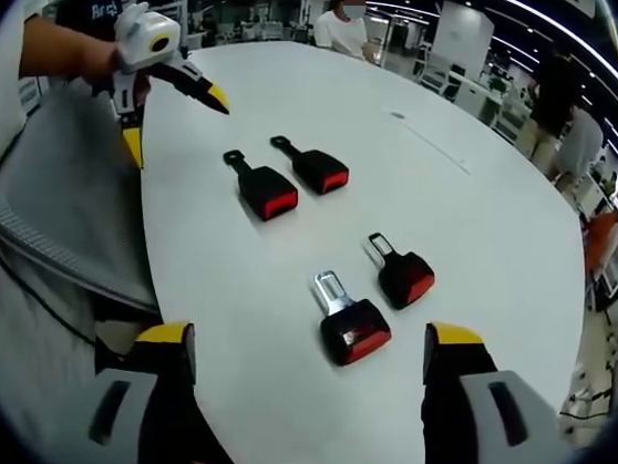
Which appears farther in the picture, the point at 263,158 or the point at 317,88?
the point at 317,88

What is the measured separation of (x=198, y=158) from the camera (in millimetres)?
343

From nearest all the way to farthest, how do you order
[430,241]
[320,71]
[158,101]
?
[430,241] < [158,101] < [320,71]

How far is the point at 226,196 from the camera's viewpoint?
0.297m

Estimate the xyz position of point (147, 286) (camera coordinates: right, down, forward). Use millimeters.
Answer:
(-170, 59, 202)

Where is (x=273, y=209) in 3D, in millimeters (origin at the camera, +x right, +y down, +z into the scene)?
(-41, -26, 268)

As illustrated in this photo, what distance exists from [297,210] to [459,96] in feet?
11.630

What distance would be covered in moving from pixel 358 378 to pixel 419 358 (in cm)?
7.1

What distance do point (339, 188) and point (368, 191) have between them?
46 mm

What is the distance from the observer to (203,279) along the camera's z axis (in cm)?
21.9

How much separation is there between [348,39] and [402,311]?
1.784 metres

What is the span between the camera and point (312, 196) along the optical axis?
1.045 ft

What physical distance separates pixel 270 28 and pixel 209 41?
1.286 meters

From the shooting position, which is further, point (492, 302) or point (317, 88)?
point (317, 88)

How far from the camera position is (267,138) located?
1.307 ft

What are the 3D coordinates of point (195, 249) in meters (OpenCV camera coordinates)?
(-0.126, 0.020, 0.239)

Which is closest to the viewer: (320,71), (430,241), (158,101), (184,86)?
(184,86)

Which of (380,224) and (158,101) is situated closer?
(380,224)

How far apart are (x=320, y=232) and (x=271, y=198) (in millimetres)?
71

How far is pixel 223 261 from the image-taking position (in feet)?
0.774

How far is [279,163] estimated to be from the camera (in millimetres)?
356

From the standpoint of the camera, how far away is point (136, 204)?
27.4 cm

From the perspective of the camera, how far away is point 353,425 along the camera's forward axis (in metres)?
0.150
